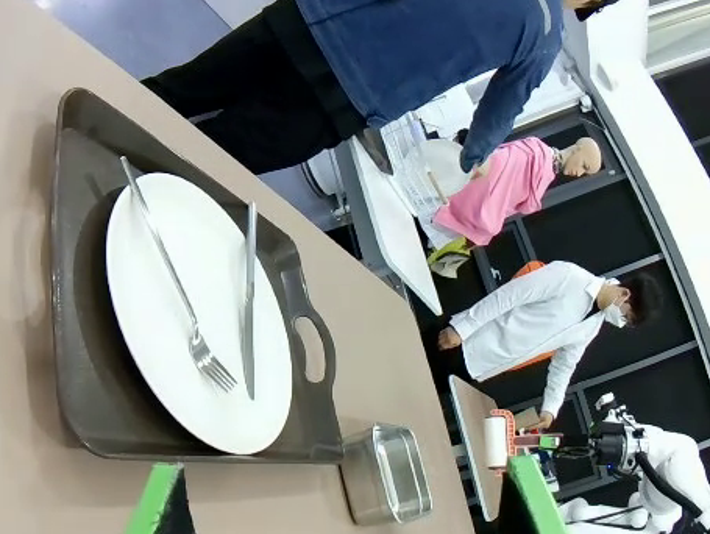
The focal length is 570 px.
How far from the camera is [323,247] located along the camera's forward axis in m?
0.911

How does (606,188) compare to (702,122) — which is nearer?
(702,122)

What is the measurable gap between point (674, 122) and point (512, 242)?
71.77 inches

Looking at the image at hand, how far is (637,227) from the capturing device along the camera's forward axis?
14.109 ft

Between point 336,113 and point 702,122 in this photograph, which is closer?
point 336,113

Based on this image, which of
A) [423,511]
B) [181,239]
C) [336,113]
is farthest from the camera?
[336,113]

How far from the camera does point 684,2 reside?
3599 millimetres

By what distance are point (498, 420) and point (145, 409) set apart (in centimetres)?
87.7

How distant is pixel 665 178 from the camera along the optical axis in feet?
13.063

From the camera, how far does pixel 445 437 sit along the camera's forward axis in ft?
3.977

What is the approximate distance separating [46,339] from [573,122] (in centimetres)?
469.0

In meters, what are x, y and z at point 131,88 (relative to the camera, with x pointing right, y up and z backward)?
(-0.223, 0.184, -0.525)

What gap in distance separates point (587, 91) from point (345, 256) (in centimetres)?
409.7

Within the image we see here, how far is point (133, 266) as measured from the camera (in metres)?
0.399

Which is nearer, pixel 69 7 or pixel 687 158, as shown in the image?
pixel 69 7

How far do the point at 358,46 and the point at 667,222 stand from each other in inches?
144.64

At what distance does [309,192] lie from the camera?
3.185m

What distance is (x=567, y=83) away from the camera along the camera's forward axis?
4.297 meters

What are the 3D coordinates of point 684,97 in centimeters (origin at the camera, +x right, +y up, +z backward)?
(269.8, 144.1, -399.1)

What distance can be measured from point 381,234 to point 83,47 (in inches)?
42.58

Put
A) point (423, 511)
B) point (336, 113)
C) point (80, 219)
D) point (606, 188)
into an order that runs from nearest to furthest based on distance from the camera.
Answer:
point (80, 219)
point (423, 511)
point (336, 113)
point (606, 188)

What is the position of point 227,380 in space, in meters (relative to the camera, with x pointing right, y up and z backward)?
(-0.108, -0.095, -0.463)

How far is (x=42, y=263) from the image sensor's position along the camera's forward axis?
0.335m
